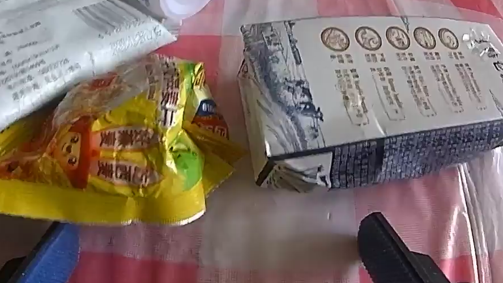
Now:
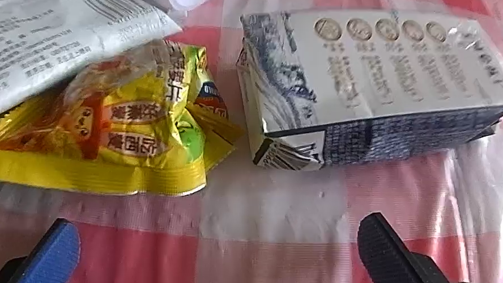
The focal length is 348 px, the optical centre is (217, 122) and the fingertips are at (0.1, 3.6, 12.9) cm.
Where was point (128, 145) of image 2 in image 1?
[119, 174]
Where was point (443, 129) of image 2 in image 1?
[457, 144]
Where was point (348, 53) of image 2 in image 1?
[357, 64]
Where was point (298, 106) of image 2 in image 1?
[304, 126]
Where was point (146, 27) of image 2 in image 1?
[140, 39]
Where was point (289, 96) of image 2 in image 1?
[294, 115]
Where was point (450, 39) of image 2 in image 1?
[462, 46]
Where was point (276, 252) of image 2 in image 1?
[280, 279]
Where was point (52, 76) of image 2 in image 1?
[40, 98]
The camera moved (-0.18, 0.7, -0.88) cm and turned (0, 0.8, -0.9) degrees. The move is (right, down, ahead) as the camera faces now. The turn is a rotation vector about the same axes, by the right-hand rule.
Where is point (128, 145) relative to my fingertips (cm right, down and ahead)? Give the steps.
Same point in image 1: (119, 174)
Lens distortion: small
Without the rotation = (119, 174) rotated by (0, -0.8, 0.9) degrees = (113, 173)
Disparity in y = 173 − 145 = 28 px
Pixels from centre = 173 − 122 = 51 px
Depth = (focal length × move down − pixels from centre × move ahead) ÷ disparity = (348 × 0.7 − 51 × (-0.88)) ÷ 28 = (243.6 − (-44.88)) ÷ 28 = 288.48 ÷ 28 = 10.3 cm
Right of the camera = (x − centre x) × depth ÷ focal length = (128 − 217) × 10.3 ÷ 348 = -2.6 cm
Down from the camera = (y − centre y) × depth ÷ focal length = (145 − 122) × 10.3 ÷ 348 = 0.7 cm
Offset = (right, down, depth) − fingertips = (-2.6, 0.7, 10.3) − (0.1, 3.6, 12.9) = (-2.7, -2.9, -2.6) cm
Is that point where the fingertips would close? no
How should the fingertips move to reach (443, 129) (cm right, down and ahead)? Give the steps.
Same point in image 1: (457, 144)
Lens distortion: too large to triangulate
Estimated depth ≈ 11.6 cm
Right of the camera ≈ 8.9 cm
Down from the camera ≈ 0.3 cm
Offset = (right, down, depth) − fingertips = (8.9, 0.3, 11.6) − (0.1, 3.6, 12.9) = (8.8, -3.3, -1.3) cm
Is that point where the fingertips would close? no
